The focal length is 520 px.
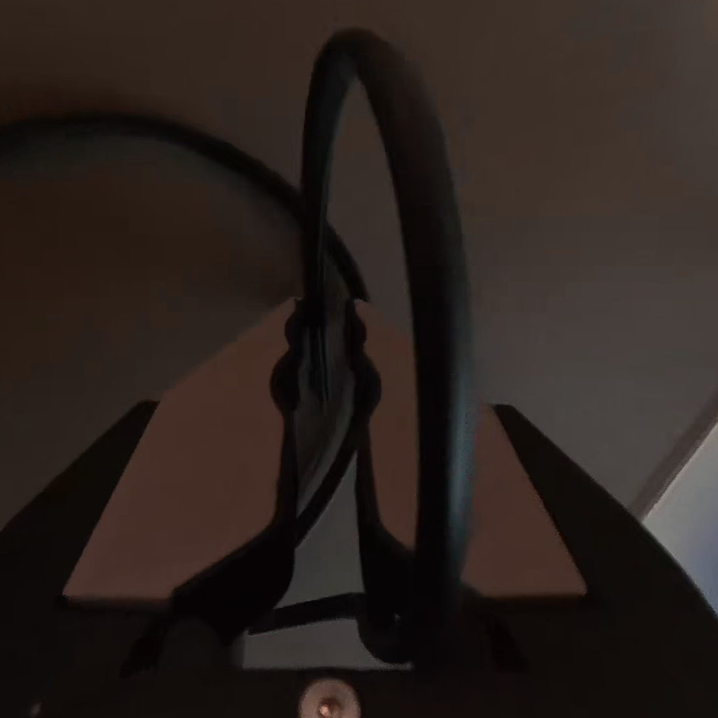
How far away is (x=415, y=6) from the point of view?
15.2cm

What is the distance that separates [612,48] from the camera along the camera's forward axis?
0.573 feet

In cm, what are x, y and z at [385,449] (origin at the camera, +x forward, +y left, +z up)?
(8.6, -0.4, -1.5)

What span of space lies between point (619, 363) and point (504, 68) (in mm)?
108

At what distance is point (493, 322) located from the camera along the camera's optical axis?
17.6cm

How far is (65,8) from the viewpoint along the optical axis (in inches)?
4.89

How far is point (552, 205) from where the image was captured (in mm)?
177

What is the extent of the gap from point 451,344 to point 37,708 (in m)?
0.06

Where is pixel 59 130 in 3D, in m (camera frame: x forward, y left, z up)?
(0.127, 0.076, 0.058)

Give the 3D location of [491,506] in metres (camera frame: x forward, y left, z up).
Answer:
(0.078, -0.019, -0.021)

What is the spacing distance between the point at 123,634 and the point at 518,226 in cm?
15.8

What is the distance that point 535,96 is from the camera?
169 mm

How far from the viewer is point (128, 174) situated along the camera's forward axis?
0.13 m

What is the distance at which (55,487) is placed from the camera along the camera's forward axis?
2.98 inches

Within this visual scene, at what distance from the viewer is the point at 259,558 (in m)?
0.07
